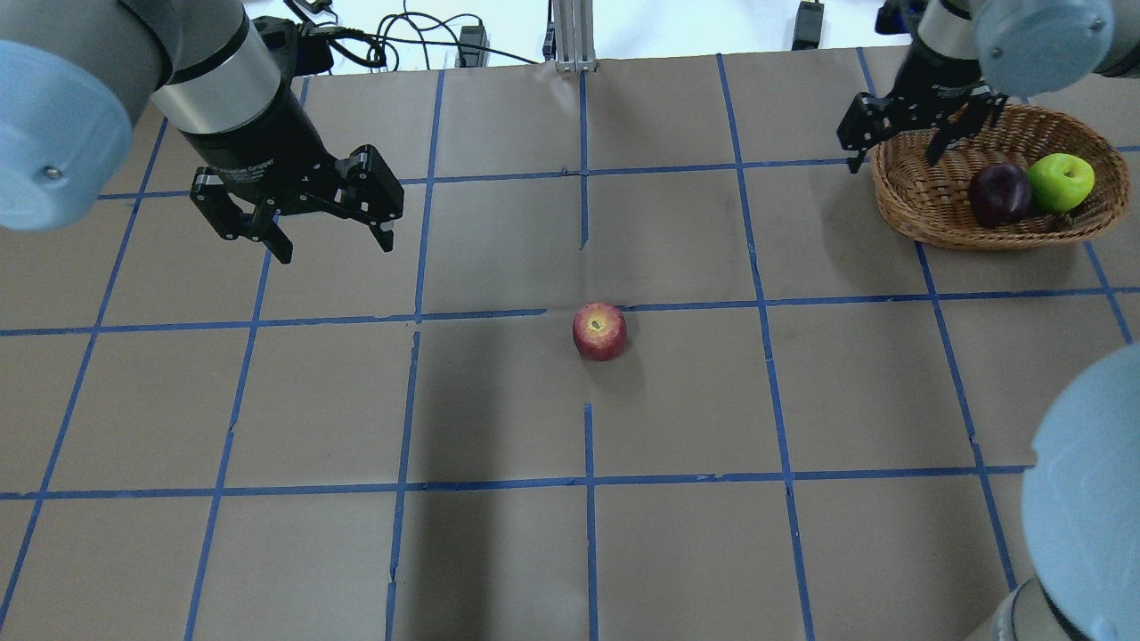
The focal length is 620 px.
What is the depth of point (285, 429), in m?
0.833
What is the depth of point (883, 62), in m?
1.038
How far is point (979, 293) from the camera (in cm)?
86.3
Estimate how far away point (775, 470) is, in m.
0.779
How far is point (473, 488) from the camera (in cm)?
79.0
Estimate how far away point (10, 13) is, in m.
0.244
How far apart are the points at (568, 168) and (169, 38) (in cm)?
71.5
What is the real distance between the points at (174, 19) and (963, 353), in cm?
90.9
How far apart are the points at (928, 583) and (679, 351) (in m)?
0.395
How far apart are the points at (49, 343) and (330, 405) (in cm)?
45.0
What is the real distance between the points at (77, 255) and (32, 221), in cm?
90.3
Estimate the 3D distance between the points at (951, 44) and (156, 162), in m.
1.143
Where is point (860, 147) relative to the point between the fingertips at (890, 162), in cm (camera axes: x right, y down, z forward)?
-5.5, -0.6, -4.3
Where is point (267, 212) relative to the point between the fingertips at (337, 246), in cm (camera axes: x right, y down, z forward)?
-2.7, -1.8, -7.2
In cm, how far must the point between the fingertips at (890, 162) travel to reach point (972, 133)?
8.5
